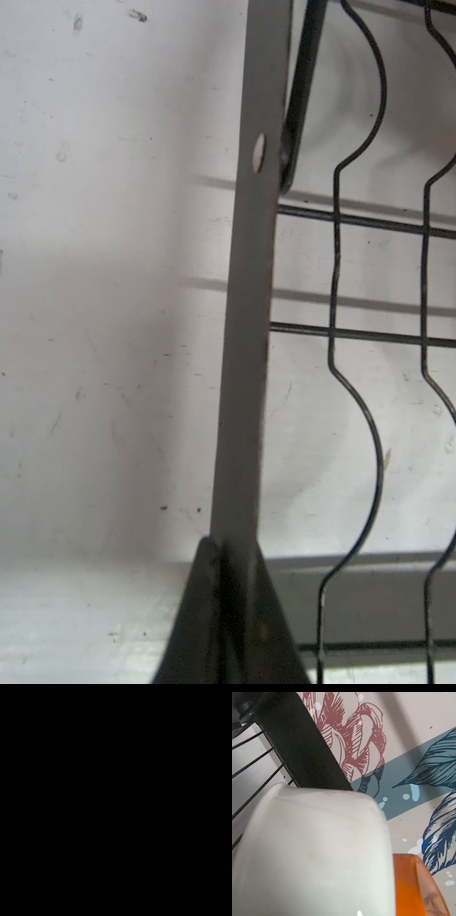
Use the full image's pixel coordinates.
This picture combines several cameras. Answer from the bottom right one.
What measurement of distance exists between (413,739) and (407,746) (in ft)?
0.044

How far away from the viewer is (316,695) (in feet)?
1.048

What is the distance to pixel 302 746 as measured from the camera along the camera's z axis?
0.620ft

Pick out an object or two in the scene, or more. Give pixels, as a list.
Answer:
- white bowl (307, 886)

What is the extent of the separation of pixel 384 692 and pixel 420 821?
20.1 centimetres

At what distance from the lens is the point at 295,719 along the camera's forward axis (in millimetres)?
177

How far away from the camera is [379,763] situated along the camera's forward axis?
357 millimetres

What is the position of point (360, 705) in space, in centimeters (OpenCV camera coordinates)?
(2.2, -13.4, 32.1)

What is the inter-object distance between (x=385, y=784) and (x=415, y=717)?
101mm

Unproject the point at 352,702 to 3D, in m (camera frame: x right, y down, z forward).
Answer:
(0.010, -0.138, 0.320)

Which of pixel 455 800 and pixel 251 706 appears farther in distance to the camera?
pixel 455 800

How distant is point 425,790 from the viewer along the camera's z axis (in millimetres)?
367

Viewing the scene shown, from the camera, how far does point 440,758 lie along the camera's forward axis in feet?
1.124

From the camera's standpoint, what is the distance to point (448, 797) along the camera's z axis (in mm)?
368

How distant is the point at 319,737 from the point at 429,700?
0.647 ft

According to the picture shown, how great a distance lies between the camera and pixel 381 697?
0.313m
